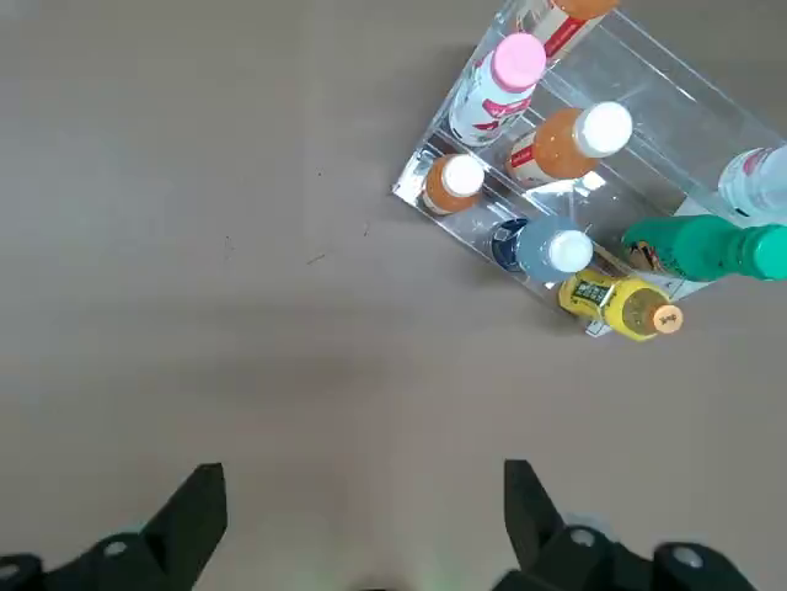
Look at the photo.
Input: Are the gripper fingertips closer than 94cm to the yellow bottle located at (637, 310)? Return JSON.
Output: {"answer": true}
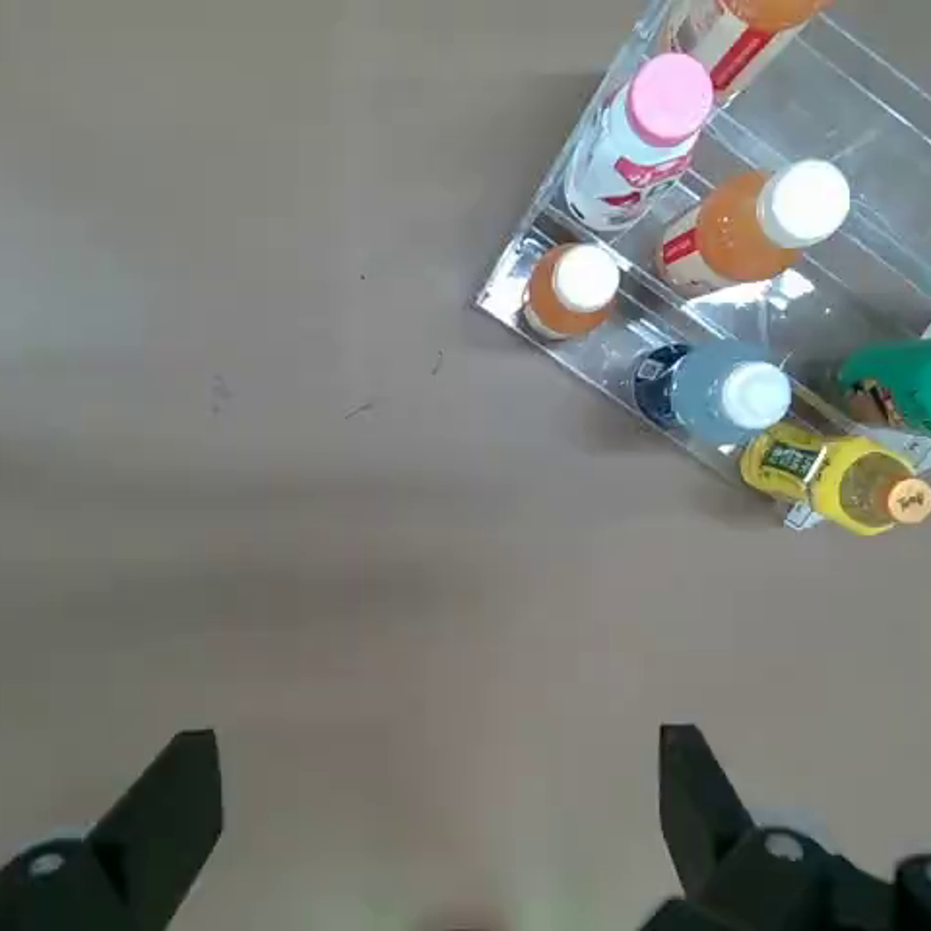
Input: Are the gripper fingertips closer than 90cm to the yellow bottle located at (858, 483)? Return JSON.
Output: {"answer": true}
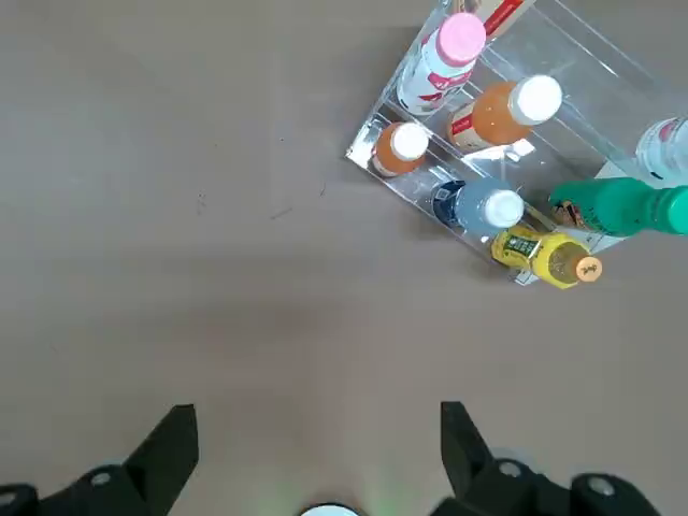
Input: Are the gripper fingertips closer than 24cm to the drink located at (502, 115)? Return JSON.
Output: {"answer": false}
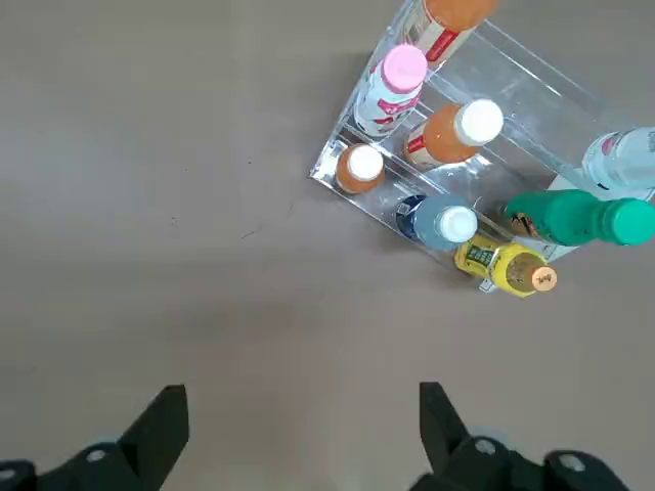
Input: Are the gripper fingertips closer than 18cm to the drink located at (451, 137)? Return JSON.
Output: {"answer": false}
